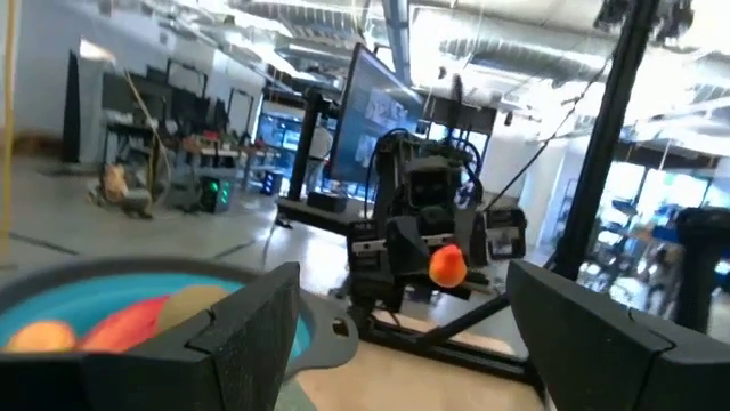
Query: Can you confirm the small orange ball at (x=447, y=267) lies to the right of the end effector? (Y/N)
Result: Y
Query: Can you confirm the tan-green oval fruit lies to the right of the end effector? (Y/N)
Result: N
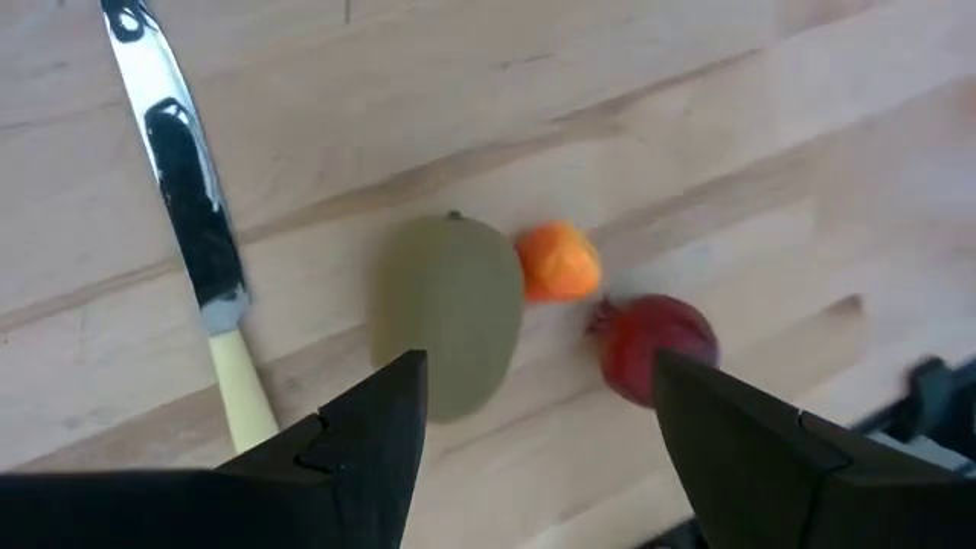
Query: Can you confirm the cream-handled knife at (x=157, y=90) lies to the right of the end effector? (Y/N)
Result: N
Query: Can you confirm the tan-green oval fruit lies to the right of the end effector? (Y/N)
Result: N
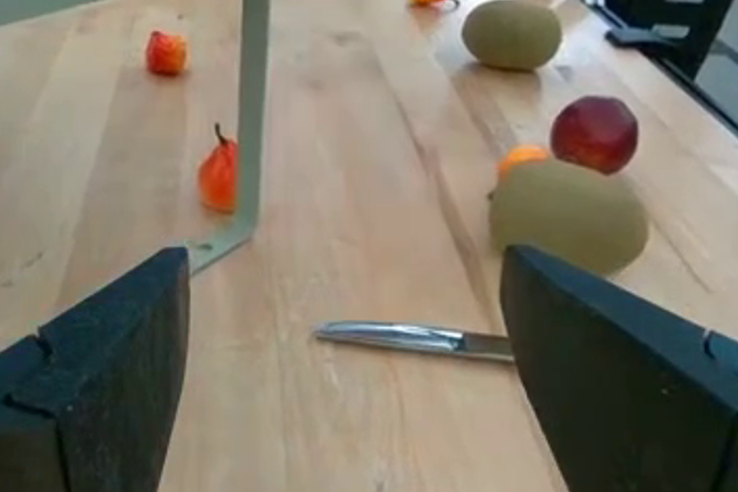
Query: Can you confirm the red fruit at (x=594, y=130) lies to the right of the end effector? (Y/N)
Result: Y
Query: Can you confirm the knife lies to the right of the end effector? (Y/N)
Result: Y
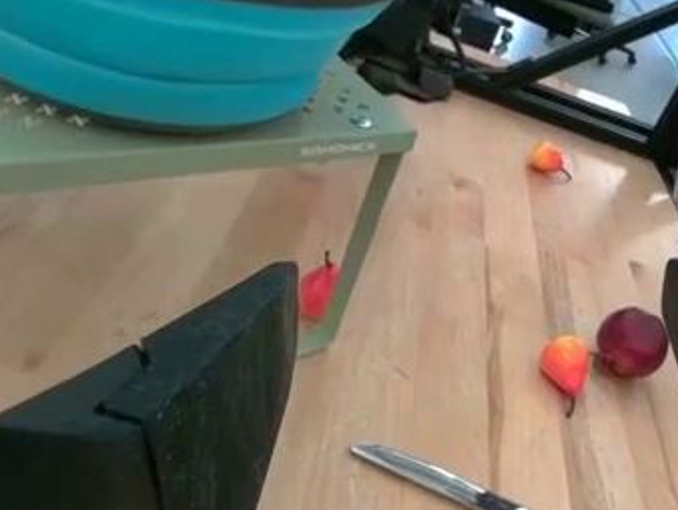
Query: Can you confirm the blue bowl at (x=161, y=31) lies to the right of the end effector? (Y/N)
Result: N
